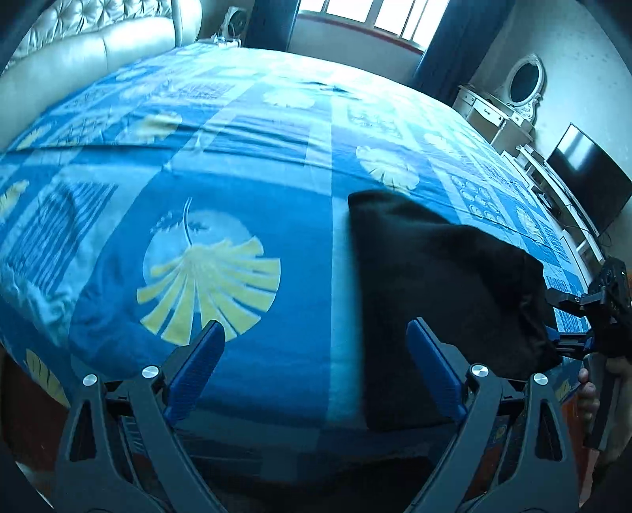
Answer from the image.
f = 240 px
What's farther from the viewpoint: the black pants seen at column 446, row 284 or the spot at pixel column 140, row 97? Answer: That would be the spot at pixel column 140, row 97.
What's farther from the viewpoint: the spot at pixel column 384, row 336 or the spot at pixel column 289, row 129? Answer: That would be the spot at pixel column 289, row 129.
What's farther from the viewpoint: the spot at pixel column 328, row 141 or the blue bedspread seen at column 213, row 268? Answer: That would be the spot at pixel column 328, row 141.
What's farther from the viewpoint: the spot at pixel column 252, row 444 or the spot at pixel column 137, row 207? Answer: That would be the spot at pixel column 137, row 207.
